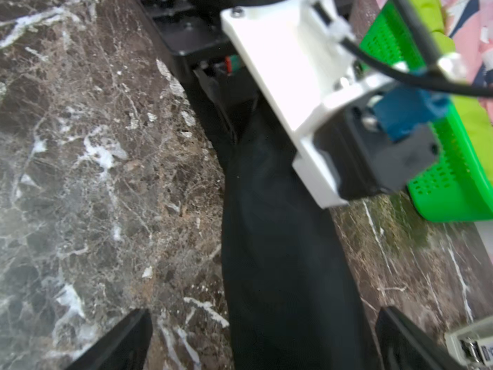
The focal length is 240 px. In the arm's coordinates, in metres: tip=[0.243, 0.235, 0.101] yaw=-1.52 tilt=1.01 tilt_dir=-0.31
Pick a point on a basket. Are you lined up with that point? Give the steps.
Basket: at (452, 192)
Spot straight below the gripper: (199, 316)
Error right in the picture ≈ 0.279 m
Error up in the picture ≈ 0.127 m
Picture right, in the arm's axes = (cos(yaw), sin(yaw)) = (cos(-1.52), sin(-1.52)) = (0.051, -0.999)
Picture up, in the arm's axes = (-sin(yaw), cos(yaw)) = (0.999, 0.051)
Move = error right * picture right + error up * picture up = 0.279 * (0.051, -0.999) + 0.127 * (0.999, 0.051) = (0.141, -0.272) m
Goal = tip + move = (0.243, 0.235) + (0.141, -0.272) = (0.384, -0.037) m
Distance to move = sqrt(0.141^2 + (-0.272)^2) = 0.306 m
Lined up (within 0.02 m)? 0.306 >= 0.02, so no
